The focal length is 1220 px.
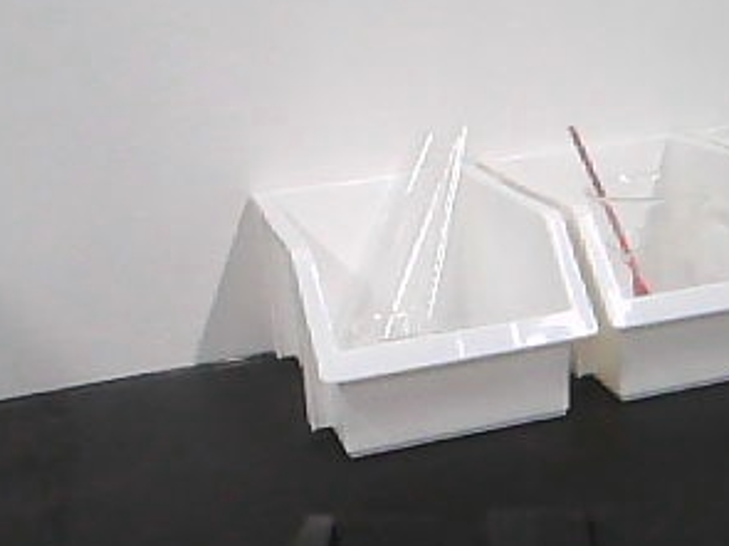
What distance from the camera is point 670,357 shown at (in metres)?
0.68

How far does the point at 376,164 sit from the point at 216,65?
0.12 metres

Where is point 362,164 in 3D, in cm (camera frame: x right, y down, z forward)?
(-0.1, -7.4, 83.0)

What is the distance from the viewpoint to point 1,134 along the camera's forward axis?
0.77m

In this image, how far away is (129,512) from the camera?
0.62 m

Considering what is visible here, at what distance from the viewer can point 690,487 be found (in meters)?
0.57

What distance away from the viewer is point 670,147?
0.86 m

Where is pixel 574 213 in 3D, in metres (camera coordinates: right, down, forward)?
(0.118, -0.033, 0.677)

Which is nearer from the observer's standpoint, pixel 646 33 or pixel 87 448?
pixel 87 448

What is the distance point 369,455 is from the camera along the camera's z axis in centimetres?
65.3

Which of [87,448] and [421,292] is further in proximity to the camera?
[421,292]

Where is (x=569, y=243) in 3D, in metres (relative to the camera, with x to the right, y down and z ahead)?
(0.113, -0.016, 0.663)

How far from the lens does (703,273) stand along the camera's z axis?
0.80 m

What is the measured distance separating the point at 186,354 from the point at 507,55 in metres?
0.30

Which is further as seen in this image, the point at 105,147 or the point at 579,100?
the point at 579,100

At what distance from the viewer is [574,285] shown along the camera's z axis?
0.65 metres

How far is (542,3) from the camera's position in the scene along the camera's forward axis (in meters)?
0.83

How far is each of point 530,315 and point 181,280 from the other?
9.89 inches

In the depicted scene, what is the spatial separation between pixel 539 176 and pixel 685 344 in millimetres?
209

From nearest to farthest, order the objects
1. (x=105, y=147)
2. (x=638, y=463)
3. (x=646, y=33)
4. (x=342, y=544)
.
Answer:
(x=342, y=544), (x=638, y=463), (x=105, y=147), (x=646, y=33)

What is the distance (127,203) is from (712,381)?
38.5 cm

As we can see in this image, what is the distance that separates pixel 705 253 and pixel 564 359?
193 millimetres

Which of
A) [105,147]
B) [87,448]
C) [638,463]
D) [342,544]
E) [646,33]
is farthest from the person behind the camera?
[646,33]
